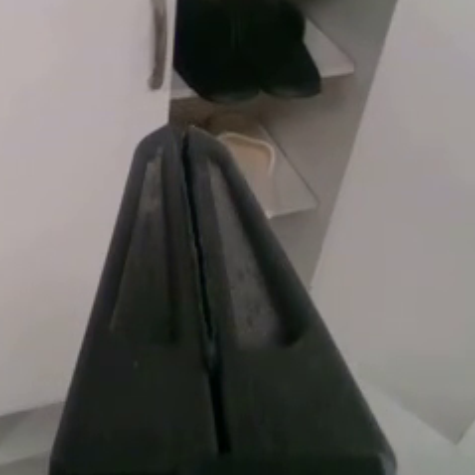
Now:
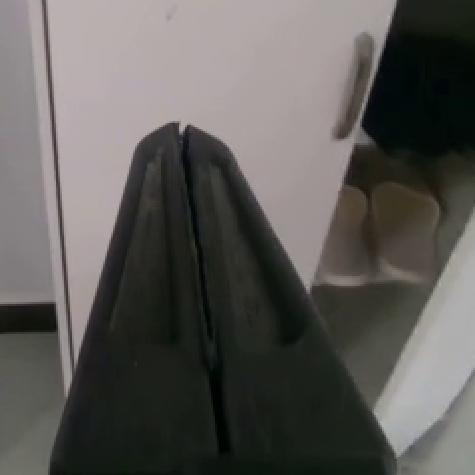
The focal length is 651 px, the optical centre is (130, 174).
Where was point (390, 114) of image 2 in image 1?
[204, 64]
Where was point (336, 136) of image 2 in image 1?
[152, 87]
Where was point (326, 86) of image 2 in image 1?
[134, 42]
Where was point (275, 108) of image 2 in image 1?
[92, 67]
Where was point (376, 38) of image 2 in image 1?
out of view
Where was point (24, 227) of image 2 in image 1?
out of view
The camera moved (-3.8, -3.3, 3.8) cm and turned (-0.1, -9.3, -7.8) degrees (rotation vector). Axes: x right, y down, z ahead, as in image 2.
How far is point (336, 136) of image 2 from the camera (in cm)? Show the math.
Match in image 1: (152, 87)
Lens distortion: small
Without the rotation = (152, 87) rotated by (0.1, 9.3, 7.8) degrees = (271, 95)
Shift in x = 271 - 336 = -65 px
Pixels from centre = 271 - 130 = 141 px
Depth = (focal length * move right - pixels from centre * move ahead) / shift = (651 * (-3.8) - 141 * 3.8) / (-65) = (-2473.8 - 535.8) / (-65) = -3009.6 / (-65) = 46.3 cm
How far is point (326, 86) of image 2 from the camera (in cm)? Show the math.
Match in image 1: (134, 42)
Lens distortion: small
Without the rotation = (134, 42) rotated by (0.1, 9.3, 7.8) degrees = (259, 48)
Shift in x = 259 - 326 = -67 px
Pixels from centre = 259 - 130 = 129 px
Depth = (focal length * move right - pixels from centre * move ahead) / shift = (651 * (-3.8) - 129 * 3.8) / (-67) = (-2473.8 - 490.2) / (-67) = -2964 / (-67) = 44.2 cm
